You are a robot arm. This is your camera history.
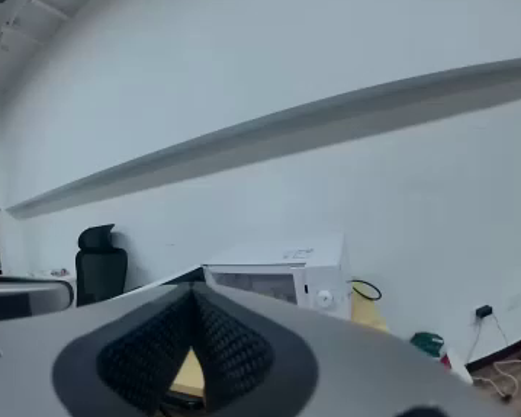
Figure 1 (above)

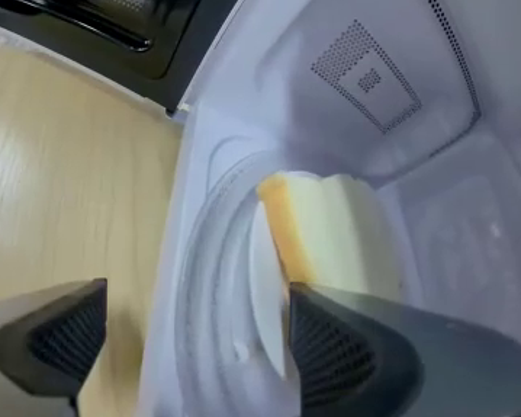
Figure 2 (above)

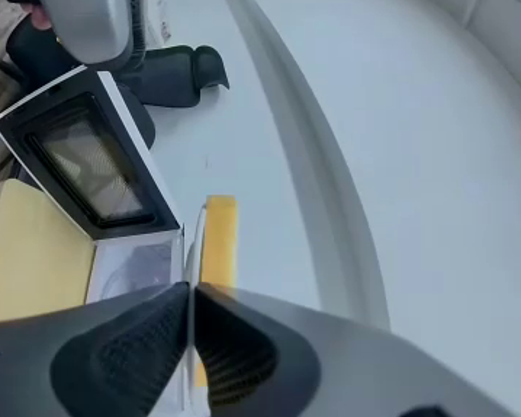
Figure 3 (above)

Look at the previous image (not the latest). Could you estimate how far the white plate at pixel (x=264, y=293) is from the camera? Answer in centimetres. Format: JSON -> {"answer_cm": 11.3}
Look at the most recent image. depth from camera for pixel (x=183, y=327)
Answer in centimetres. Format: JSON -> {"answer_cm": 9.9}
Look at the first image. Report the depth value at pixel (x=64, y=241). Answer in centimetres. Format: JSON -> {"answer_cm": 139.2}
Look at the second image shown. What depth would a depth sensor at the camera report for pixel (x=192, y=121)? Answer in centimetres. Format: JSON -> {"answer_cm": 16.2}
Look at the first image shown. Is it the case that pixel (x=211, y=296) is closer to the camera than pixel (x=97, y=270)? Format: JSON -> {"answer": true}
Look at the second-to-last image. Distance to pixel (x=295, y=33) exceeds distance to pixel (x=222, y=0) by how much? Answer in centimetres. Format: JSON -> {"answer_cm": 3.9}
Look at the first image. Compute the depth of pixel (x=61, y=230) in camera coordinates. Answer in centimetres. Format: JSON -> {"answer_cm": 139.3}
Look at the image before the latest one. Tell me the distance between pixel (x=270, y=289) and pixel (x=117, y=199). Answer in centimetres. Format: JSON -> {"answer_cm": 12.0}
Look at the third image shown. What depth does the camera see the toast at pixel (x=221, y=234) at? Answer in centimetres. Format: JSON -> {"answer_cm": 13.7}
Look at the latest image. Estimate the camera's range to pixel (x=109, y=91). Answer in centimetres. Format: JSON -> {"answer_cm": 21.8}
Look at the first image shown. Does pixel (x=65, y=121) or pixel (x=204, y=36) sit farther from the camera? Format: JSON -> {"answer": "pixel (x=65, y=121)"}
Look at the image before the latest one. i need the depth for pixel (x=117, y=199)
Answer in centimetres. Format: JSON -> {"answer_cm": 13.6}
